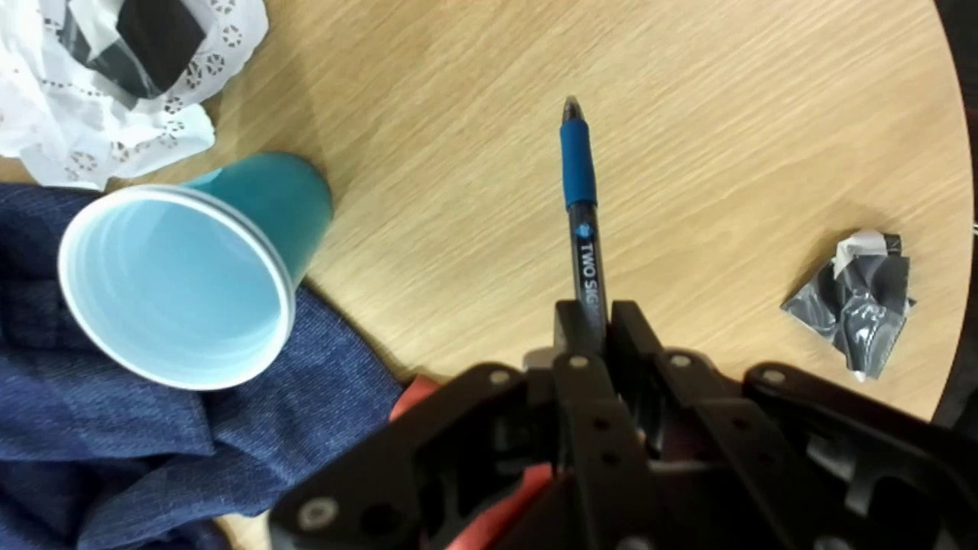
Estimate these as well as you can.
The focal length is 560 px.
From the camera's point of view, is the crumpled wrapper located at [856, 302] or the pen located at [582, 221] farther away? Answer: The crumpled wrapper
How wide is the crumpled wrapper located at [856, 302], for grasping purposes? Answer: 7 centimeters
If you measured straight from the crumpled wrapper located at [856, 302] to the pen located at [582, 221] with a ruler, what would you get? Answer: 25 centimeters
